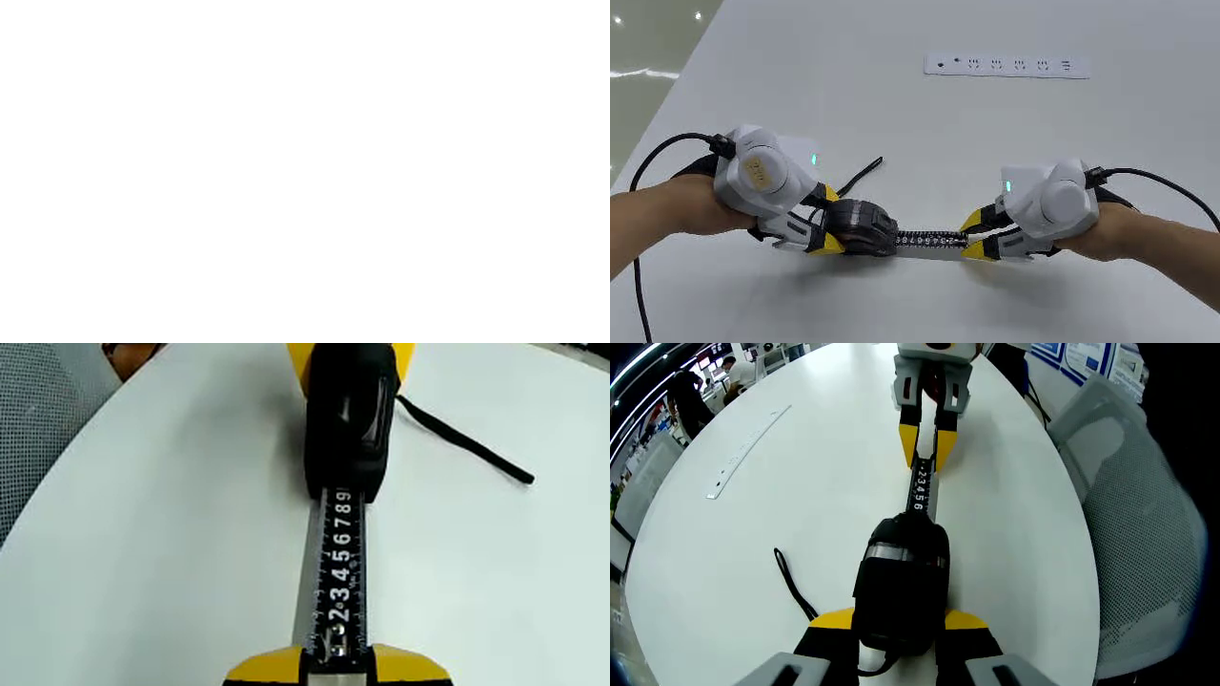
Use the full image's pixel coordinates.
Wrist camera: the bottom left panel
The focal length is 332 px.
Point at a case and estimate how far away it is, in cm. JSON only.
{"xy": [353, 427], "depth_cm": 16.3}
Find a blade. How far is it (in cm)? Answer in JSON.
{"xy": [337, 569], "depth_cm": 14.6}
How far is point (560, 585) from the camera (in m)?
0.17
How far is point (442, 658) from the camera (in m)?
0.14
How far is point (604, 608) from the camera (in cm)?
15.4
